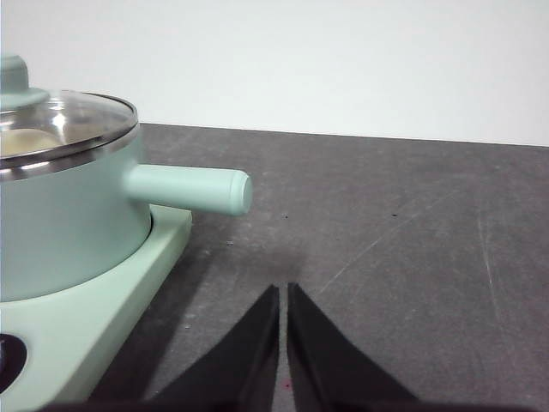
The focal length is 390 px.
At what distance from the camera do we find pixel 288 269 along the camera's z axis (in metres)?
0.364

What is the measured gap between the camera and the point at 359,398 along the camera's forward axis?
2.62 inches

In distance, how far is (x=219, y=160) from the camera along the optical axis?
1.963 feet

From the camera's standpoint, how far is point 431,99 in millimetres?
671

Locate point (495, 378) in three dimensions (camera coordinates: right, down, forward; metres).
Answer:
(0.145, 0.118, 0.264)

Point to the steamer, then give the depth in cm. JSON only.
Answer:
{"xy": [69, 215], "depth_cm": 23.4}

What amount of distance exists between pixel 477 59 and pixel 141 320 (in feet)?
2.075

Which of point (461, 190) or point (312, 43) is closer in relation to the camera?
point (461, 190)

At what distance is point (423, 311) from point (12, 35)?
2.736 feet

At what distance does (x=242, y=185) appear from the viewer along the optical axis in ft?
0.822

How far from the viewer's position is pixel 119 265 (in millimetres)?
273

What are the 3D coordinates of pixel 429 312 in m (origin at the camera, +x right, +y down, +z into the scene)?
(0.121, 0.088, 0.317)

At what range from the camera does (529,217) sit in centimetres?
45.9

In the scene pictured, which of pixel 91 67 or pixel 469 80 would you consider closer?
pixel 469 80

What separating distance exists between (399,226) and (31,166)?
1.158 ft

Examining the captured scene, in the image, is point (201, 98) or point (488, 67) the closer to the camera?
point (488, 67)

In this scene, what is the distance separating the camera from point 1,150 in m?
0.225

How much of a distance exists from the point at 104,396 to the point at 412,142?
0.607 m
